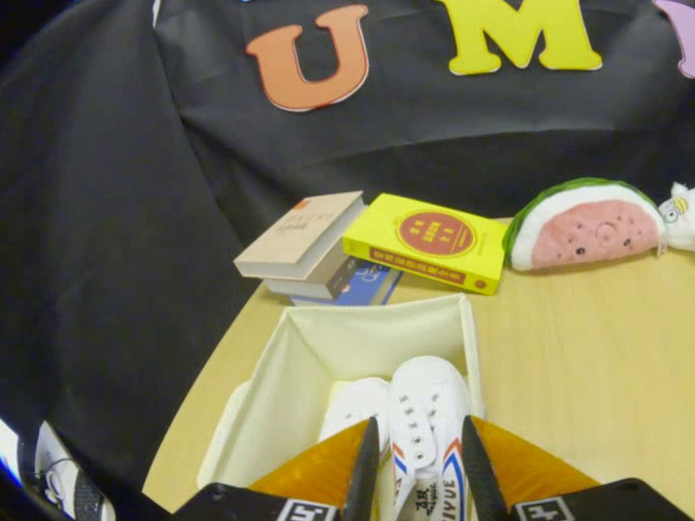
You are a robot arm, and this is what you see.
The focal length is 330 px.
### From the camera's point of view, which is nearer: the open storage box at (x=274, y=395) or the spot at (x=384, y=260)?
The open storage box at (x=274, y=395).

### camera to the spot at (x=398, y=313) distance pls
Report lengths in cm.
29.0 cm.

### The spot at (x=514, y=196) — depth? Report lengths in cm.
72.4 cm.

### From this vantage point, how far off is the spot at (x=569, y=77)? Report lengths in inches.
19.6 in.

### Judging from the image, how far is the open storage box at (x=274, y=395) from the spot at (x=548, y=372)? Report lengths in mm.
314 mm.

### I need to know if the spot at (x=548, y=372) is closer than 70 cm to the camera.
Yes.

